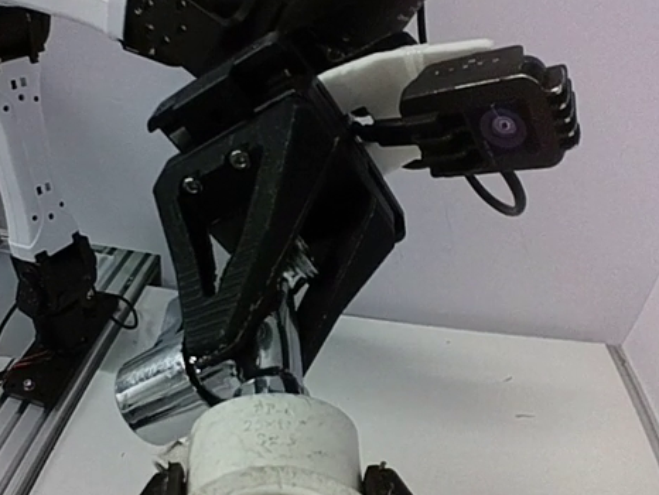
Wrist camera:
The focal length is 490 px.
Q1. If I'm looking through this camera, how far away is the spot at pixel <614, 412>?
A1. 0.559 m

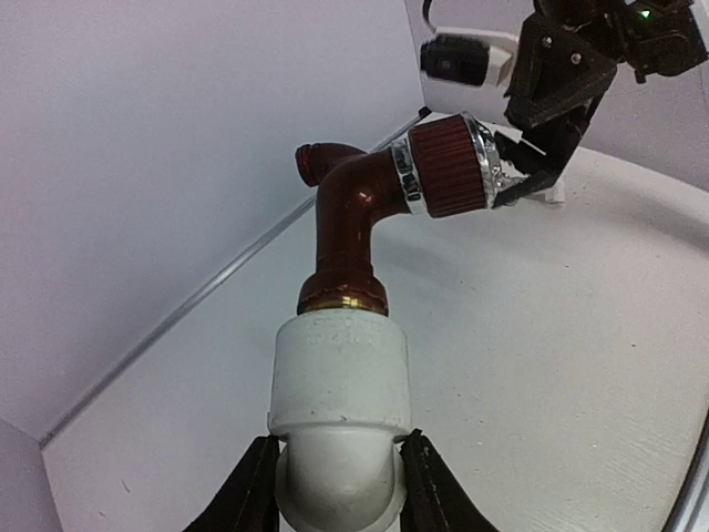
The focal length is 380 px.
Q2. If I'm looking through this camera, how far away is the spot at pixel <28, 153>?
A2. 0.378 m

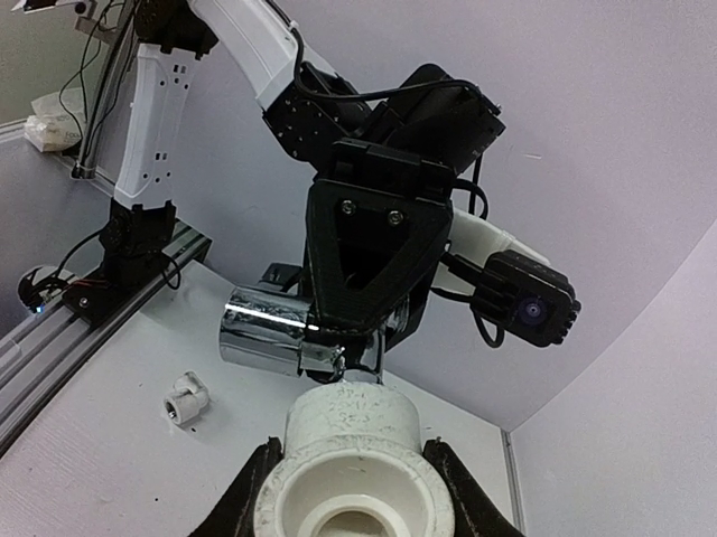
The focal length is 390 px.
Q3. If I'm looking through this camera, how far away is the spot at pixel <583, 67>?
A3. 0.462 m

